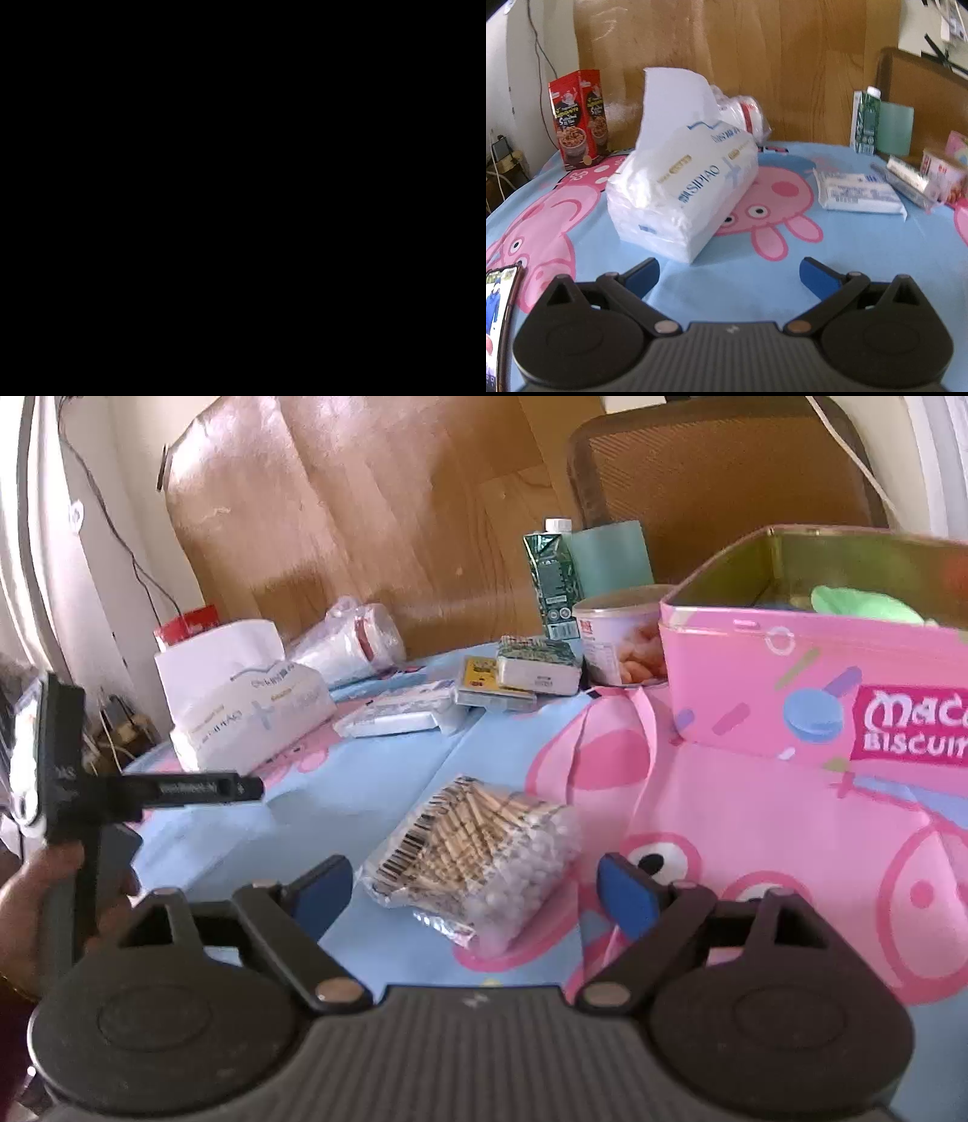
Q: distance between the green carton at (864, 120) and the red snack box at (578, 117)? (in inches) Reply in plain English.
Just about 20.8 in.

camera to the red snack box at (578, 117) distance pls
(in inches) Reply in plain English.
Roughly 12.4 in from the viewpoint.

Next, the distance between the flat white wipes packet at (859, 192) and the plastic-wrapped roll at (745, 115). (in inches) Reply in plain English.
~8.6 in

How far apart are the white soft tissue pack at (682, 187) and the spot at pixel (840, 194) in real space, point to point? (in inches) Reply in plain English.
~6.1 in

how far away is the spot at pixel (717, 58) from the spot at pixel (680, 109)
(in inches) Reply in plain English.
It's about 12.2 in.

